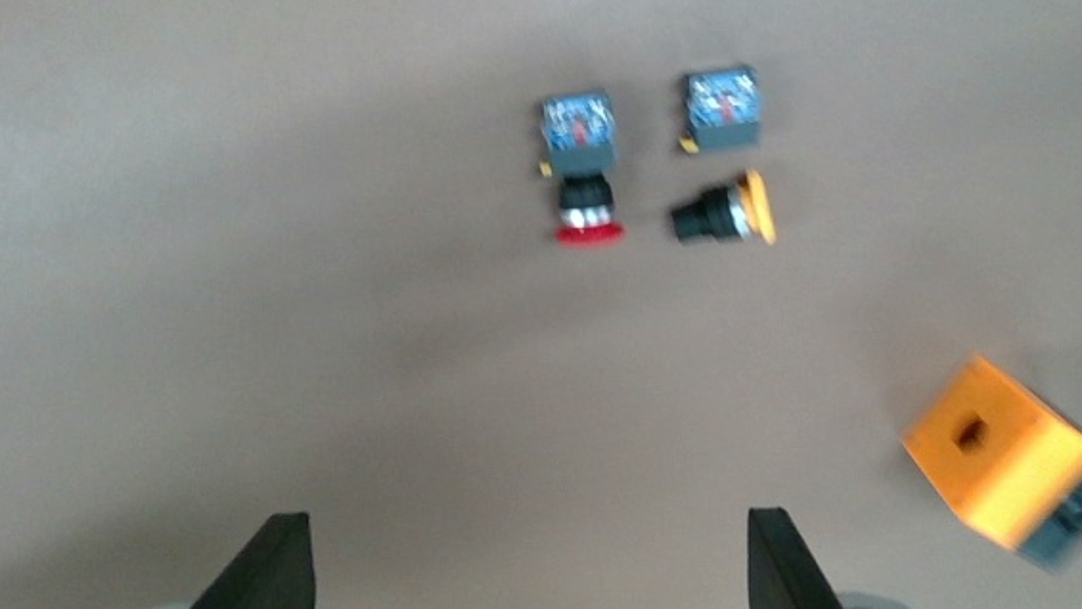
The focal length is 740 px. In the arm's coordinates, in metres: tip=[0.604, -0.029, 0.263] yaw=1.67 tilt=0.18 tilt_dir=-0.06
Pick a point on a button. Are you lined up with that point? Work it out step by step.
Button: pixel (585, 217)
Spot straight below the gripper: (566, 233)
Offset right in the picture ~ 0.010 m
Offset up in the picture ~ 0.012 m
Picture right, in the arm's axes = (cos(yaw), sin(yaw)) = (cos(1.67), sin(1.67)) = (-0.099, 0.995)
Picture up, in the arm's axes = (-sin(yaw), cos(yaw)) = (-0.995, -0.099)
Move = offset right * picture right + offset up * picture up = 0.010 * (-0.099, 0.995) + 0.012 * (-0.995, -0.099) = (-0.013, 0.009) m
New position = tip + move = (0.604, -0.029) + (-0.013, 0.009) = (0.591, -0.020) m
Length of the move = sqrt((-0.013)**2 + 0.009**2) = 0.016 m
Lined up (within 0.02 m)? 0.016 < 0.02, so yes
